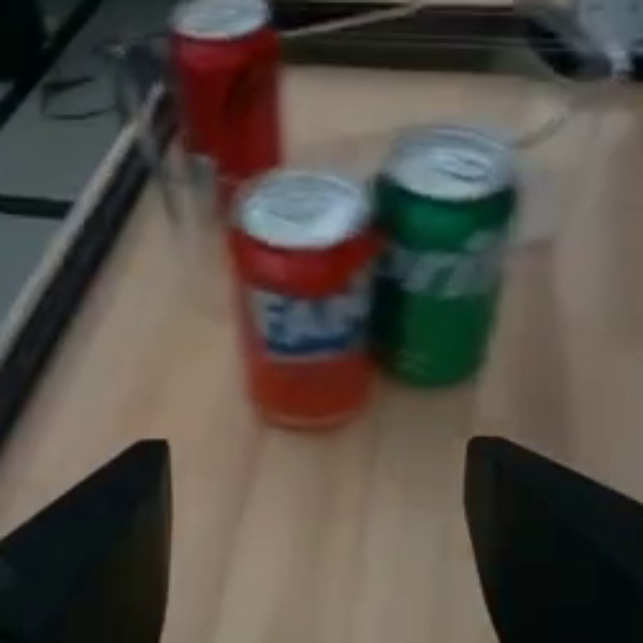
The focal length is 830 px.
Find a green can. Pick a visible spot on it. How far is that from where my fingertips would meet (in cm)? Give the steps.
Where the fingertips would meet: pixel (309, 478), depth ≈ 11.0 cm
Green can: pixel (445, 187), depth ≈ 34.6 cm
Forward = object depth - fingertip depth = 34.6 - 11.0 = 23.6 cm
Right of the fingertips ≈ 7.9 cm
Down from the fingertips ≈ -8.1 cm
Straight-line distance = √(forward² + right² + down²) = √(23.6² + 7.9² + (-8.1)²) = 26.2 cm
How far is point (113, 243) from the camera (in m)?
0.534
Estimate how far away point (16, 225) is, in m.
1.995
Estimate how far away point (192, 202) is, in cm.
52.3
